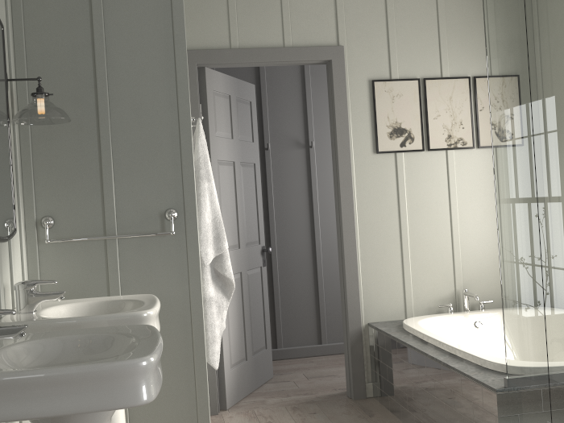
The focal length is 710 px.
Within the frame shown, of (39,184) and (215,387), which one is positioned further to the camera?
(215,387)

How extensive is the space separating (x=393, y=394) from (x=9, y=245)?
233 cm

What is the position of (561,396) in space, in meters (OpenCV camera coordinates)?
(0.95, 0.63, 2.45)

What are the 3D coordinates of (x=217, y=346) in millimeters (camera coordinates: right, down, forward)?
(-311, 643, 3408)

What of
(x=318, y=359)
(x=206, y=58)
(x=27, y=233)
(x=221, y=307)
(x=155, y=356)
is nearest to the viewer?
(x=155, y=356)

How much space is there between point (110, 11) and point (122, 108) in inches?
17.3

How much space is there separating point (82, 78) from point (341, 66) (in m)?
1.80

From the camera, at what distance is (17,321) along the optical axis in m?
2.37

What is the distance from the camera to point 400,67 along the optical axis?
4.51 meters

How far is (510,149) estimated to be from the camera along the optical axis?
8.78 ft

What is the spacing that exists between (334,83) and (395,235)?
1024mm

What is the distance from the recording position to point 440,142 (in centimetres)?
454

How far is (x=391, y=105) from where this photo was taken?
4.48m

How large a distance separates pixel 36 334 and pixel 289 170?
3.77 meters

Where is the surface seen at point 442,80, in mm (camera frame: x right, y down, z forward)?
(1021, -835, 4539)

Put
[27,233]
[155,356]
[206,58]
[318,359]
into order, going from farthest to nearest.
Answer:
[318,359] > [206,58] > [27,233] > [155,356]

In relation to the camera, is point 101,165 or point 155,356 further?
point 101,165

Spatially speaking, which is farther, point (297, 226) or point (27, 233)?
point (297, 226)

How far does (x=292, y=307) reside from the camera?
18.7 ft

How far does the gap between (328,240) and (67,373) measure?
14.0 feet

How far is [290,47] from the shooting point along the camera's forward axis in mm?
4359

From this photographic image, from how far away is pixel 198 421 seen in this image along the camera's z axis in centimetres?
325

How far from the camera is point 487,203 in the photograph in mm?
4607
